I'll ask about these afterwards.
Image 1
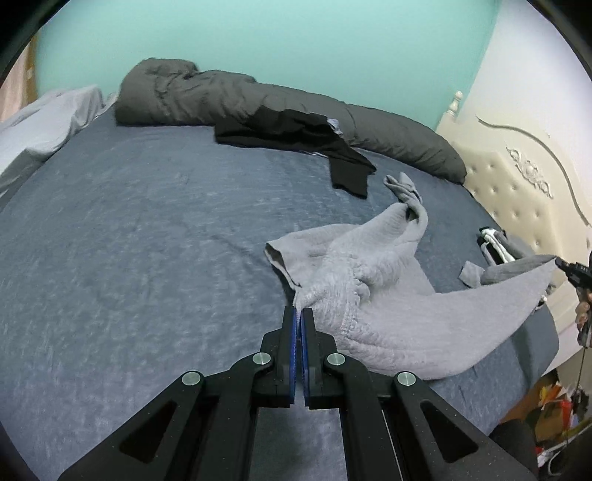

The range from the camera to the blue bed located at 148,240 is thirty-two centimetres.
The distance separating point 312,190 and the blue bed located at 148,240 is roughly forty centimetres.
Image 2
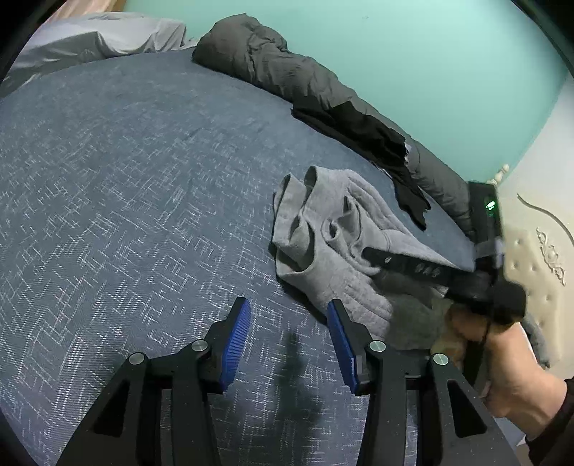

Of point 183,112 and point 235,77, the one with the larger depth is point 235,77.
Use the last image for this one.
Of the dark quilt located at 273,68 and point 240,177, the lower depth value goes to point 240,177.
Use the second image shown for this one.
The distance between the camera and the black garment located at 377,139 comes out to fifty-seven centimetres.
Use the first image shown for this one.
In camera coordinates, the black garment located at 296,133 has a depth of sixty-six centimetres.
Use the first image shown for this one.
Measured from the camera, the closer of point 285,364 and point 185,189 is point 285,364.
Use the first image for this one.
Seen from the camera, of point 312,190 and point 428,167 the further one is point 428,167.
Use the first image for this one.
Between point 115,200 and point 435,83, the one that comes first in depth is point 115,200.
